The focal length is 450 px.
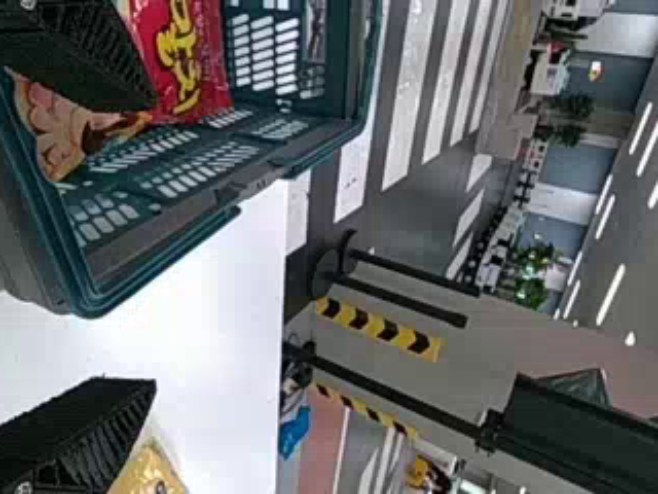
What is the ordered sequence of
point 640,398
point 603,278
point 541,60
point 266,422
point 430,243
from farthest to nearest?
1. point 603,278
2. point 541,60
3. point 430,243
4. point 640,398
5. point 266,422

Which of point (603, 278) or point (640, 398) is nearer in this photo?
point (640, 398)

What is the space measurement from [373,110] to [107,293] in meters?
2.666

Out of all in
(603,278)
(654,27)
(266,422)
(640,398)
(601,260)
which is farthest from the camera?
(654,27)

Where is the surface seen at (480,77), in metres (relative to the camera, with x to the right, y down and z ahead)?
(1.741, -1.961, 5.128)

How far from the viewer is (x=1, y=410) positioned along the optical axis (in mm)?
345

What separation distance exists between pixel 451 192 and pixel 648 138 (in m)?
6.515

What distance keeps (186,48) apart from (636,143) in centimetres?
1268.3

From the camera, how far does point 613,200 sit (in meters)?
11.034

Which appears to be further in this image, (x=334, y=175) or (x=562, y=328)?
(x=562, y=328)

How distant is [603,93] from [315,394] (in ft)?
41.475

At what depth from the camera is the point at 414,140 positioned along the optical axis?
3605 mm

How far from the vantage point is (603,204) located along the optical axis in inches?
469.66

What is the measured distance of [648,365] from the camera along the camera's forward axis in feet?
8.316

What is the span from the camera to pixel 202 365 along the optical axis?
1.871ft

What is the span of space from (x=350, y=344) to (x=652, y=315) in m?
4.707

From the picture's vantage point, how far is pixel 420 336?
2529 mm

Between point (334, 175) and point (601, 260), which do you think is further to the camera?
point (601, 260)

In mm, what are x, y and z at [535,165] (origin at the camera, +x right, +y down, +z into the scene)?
(6037, -2381, 13032)

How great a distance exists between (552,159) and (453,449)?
504.54 inches

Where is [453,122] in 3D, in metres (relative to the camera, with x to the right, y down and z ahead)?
(1.294, -1.298, 4.642)

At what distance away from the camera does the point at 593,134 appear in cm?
1253.2

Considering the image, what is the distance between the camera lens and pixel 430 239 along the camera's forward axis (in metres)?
5.409
